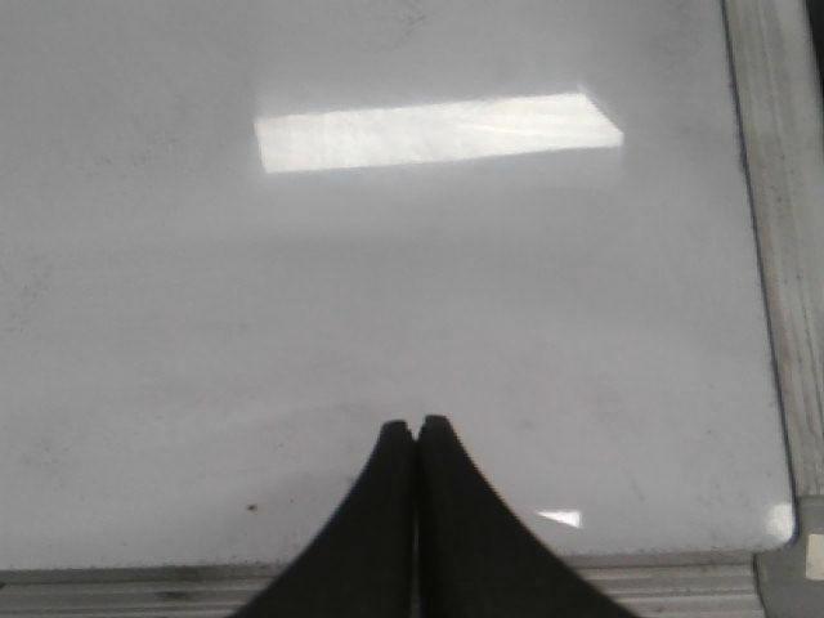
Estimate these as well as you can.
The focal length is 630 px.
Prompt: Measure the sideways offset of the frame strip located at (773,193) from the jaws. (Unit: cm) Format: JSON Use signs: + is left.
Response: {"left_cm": -8.8}

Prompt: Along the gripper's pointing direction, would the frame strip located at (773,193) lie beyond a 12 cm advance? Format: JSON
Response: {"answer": false}

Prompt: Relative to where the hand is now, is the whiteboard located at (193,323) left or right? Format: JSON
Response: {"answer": "left"}

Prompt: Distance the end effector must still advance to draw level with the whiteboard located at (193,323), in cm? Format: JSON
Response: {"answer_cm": 4.6}

